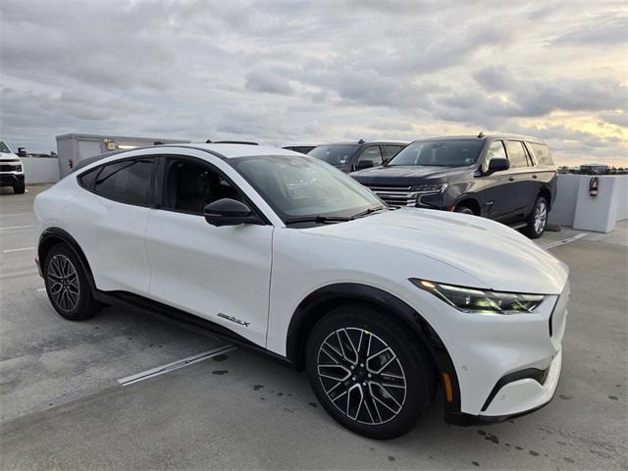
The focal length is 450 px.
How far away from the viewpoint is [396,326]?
2342 mm

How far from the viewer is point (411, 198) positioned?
6.16 metres

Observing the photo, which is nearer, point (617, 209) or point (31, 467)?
point (31, 467)

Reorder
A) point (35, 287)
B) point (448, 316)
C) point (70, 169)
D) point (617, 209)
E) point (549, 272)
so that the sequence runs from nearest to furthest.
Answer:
point (448, 316), point (549, 272), point (35, 287), point (617, 209), point (70, 169)

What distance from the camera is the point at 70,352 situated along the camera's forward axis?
11.9 feet

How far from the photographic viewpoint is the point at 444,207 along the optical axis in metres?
6.11

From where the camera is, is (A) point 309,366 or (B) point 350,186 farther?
(B) point 350,186

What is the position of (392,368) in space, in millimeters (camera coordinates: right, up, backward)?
(412, -702, -2385)

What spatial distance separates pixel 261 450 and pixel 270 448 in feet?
0.16

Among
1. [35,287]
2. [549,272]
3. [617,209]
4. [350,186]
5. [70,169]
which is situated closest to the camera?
[549,272]

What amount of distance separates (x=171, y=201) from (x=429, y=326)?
2152 millimetres

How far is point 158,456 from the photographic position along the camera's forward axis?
7.86ft

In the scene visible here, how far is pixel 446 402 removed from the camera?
2.27 metres

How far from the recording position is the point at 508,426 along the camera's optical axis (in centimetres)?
269

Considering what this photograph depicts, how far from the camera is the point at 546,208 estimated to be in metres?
8.98

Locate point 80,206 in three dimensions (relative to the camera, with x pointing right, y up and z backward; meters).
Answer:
(-2.05, 0.25, -3.97)

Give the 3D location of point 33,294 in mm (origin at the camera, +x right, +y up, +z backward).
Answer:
(-3139, -665, -5062)

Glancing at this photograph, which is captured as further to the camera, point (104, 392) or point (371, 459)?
point (104, 392)

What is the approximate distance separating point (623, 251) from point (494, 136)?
124 inches

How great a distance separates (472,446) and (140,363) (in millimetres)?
2414

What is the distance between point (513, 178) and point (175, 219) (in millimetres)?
6228

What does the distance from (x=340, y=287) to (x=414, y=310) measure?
43 cm

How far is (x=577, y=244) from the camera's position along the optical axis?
8508 millimetres
